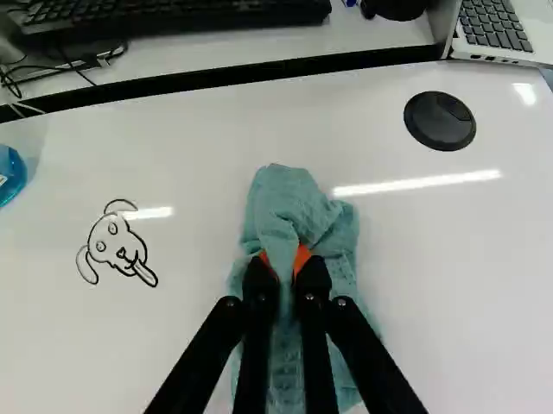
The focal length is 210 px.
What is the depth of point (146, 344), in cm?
19.5
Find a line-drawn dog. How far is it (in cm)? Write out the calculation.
Location: (117, 246)
Edges: (75, 261), (143, 240)
Size in pixels = √((143 − 75)² + (261 − 240)²) = 71 px
Physical size ≈ 7.6 cm
Distance = focal length × physical size / size in pixels = 210 × 7.6 / 71 = 22.5 cm
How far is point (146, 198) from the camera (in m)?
0.233
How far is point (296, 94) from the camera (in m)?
0.269
